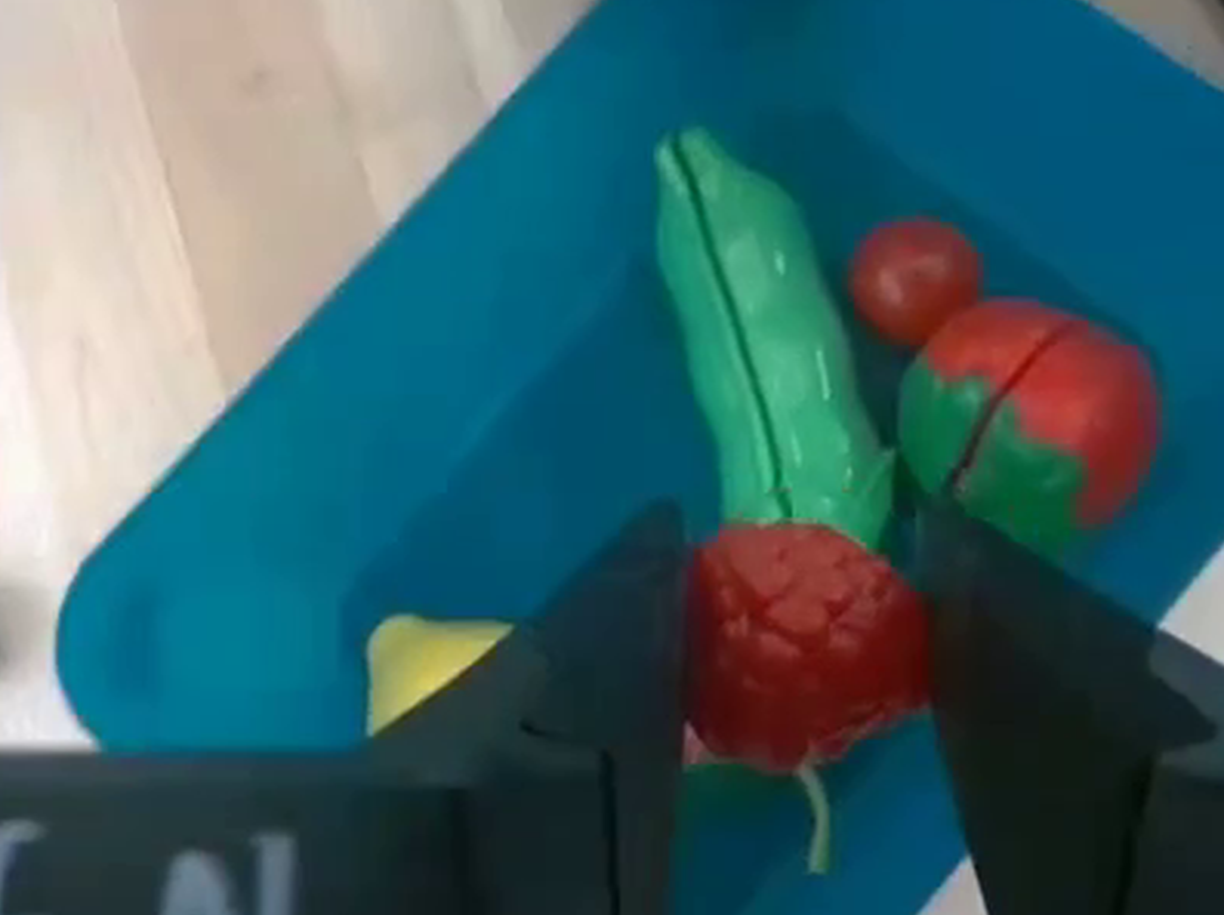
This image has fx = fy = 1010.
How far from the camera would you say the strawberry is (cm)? About 17.5 centimetres.
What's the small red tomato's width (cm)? About 2.6 centimetres.
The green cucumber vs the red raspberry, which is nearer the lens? The red raspberry.
